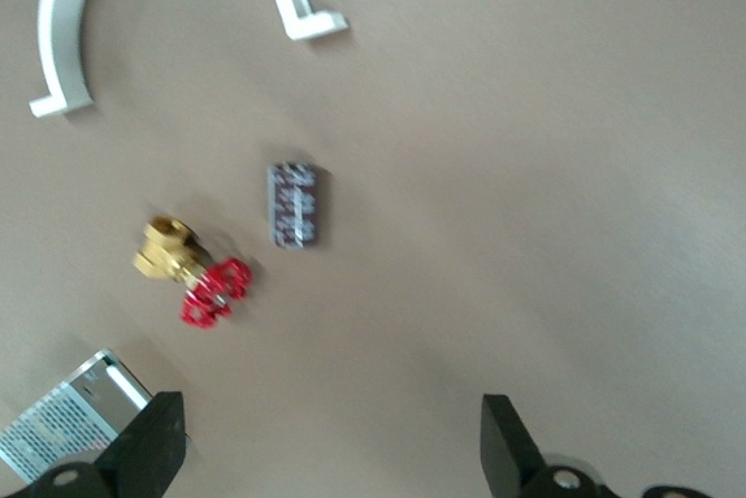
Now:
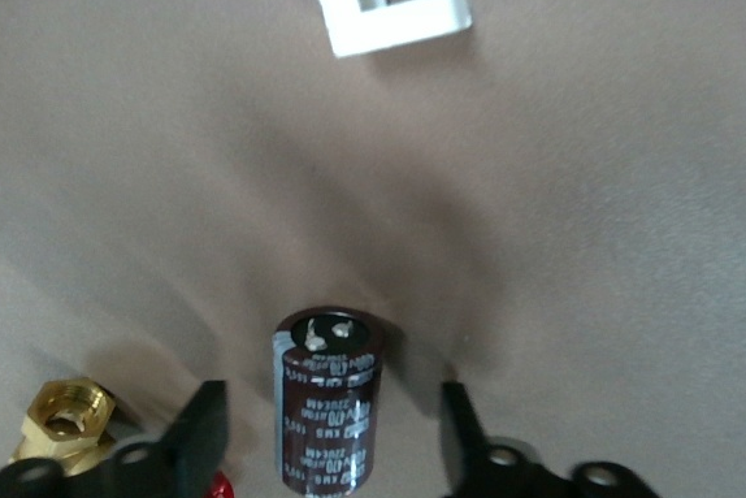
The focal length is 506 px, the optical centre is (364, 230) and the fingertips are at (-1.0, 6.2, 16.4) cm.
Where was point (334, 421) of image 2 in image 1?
[297, 202]
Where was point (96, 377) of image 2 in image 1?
[178, 217]
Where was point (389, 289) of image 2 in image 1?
[322, 150]
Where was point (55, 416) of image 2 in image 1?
[163, 224]
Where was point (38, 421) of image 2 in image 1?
[155, 227]
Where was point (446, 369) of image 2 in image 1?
[352, 192]
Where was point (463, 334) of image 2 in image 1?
[357, 171]
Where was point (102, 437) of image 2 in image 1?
[185, 242]
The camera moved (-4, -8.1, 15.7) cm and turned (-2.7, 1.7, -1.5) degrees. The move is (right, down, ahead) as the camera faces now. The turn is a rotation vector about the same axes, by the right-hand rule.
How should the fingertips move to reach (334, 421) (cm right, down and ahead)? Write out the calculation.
Match in image 1: (297, 202)
Lens distortion: small
Without the rotation = (297, 202) rotated by (2.7, -1.7, 1.5) degrees = (282, 176)
Disparity in y = 176 - 421 = -245 px
Pixels from centre = 176 - 230 = -54 px
Depth = (focal length * move down - pixels from centre * move ahead) / disparity = (506 * (-8.1) - (-54) * 15.7) / (-245) = (-4098.6 - (-847.8)) / (-245) = -3250.8 / (-245) = 13.3 cm
Right of the camera = (x - centre x) * depth / focal length = (334 - 364) * 13.3 / 506 = -0.8 cm
Down from the camera = (y - centre y) * depth / focal length = (421 - 230) * 13.3 / 506 = 5.0 cm
From the fingertips = (right, down, depth) - fingertips = (-0.8, 5.0, 13.3) - (-1.0, 6.2, 16.4) = (0.2, -1.2, -3.1) cm
If I closed now, would that point be between the fingertips? maybe
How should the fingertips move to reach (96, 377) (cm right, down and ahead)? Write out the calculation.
Match in image 1: (178, 217)
Lens distortion: small
Without the rotation = (178, 217) rotated by (2.7, -1.7, 1.5) degrees = (161, 188)
Disparity in y = 188 - 377 = -189 px
Pixels from centre = 188 - 230 = -42 px
Depth = (focal length * move down - pixels from centre * move ahead) / disparity = (506 * (-8.1) - (-42) * 15.7) / (-189) = (-4098.6 - (-659.4)) / (-189) = -3439.2 / (-189) = 18.2 cm
Right of the camera = (x - centre x) * depth / focal length = (96 - 364) * 18.2 / 506 = -9.6 cm
Down from the camera = (y - centre y) * depth / focal length = (377 - 230) * 18.2 / 506 = 5.3 cm
From the fingertips = (right, down, depth) - fingertips = (-9.6, 5.3, 18.2) - (-1.0, 6.2, 16.4) = (-8.6, -0.9, 1.8) cm
If I closed now, would that point be between the fingertips? no
